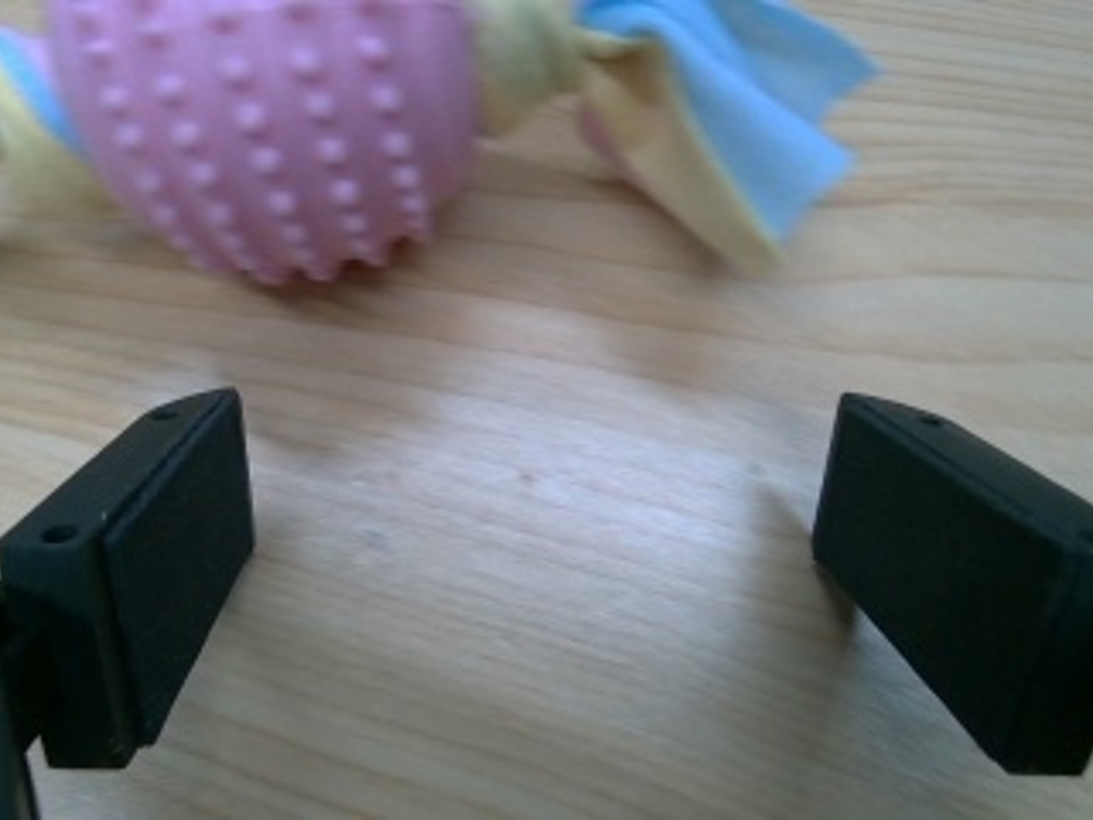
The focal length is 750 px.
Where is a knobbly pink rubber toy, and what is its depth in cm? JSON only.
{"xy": [274, 114], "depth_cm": 8.3}
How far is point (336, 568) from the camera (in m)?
0.10
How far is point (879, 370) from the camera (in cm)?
11.4
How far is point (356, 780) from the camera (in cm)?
8.9
